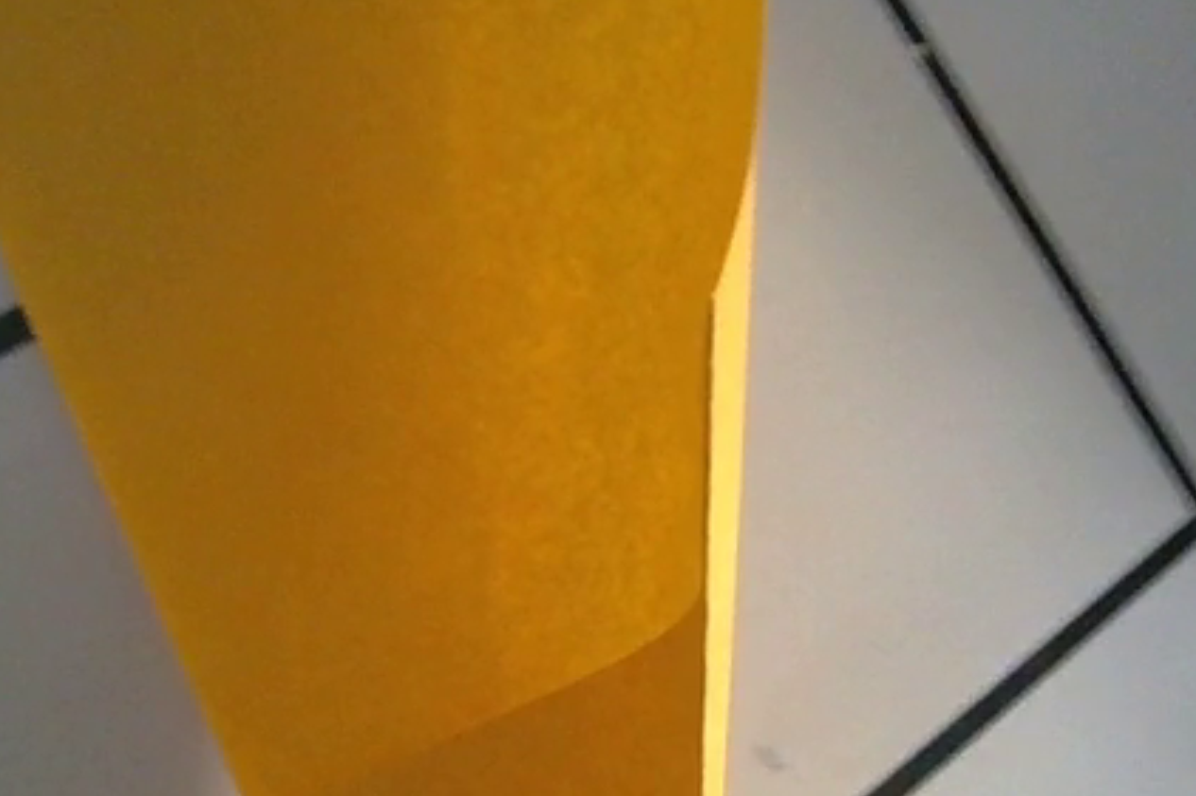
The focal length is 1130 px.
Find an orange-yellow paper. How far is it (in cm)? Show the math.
Pixel: (352, 157)
Edges: (103, 477), (734, 208)
Span in the image = sqrt((734 - 103)^2 + (477 - 208)^2) = 686 px
Actual span: about 7.8 cm
Depth = focal length * actual span / span in the image = 1130 * 7.8 / 686 = 12.8 cm
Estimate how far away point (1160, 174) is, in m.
0.17
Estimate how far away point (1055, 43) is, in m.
0.16
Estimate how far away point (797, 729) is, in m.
0.14
